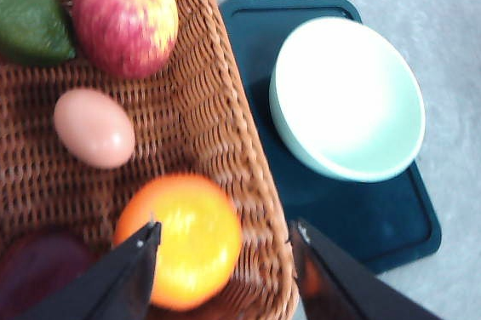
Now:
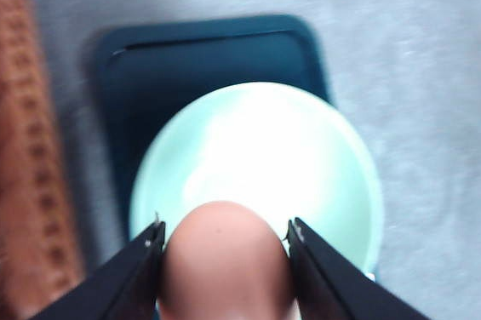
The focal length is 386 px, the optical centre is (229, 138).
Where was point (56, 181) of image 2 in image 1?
[233, 62]
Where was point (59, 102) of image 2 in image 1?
hidden
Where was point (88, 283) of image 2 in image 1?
on the gripper
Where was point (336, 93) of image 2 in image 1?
hidden
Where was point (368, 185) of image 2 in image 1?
[415, 87]
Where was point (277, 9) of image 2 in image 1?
out of view
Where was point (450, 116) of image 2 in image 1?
[455, 73]
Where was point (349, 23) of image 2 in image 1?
[376, 7]
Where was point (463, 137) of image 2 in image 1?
[466, 88]
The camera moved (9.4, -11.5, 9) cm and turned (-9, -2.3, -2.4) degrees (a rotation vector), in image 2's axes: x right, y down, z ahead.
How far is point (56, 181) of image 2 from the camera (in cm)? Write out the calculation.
In image 1: (233, 62)
Lens distortion: small
Corrected for the turn = (233, 62) rotated by (9, 2.3, 2.4) degrees = (254, -3)
Disparity in x = 254 - 56 = 198 px
Pixels from centre = 254 - 229 = 25 px
Depth = (focal length × move right - pixels from centre × move ahead) / disparity = (386 × 9.4 - 25 × 9) / 198 = (3628.4 - 225) / 198 = 3403.4 / 198 = 17.2 cm
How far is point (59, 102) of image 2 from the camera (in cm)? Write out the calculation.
In image 1: hidden, so can't triangulate
Depth ≈ 23.5 cm
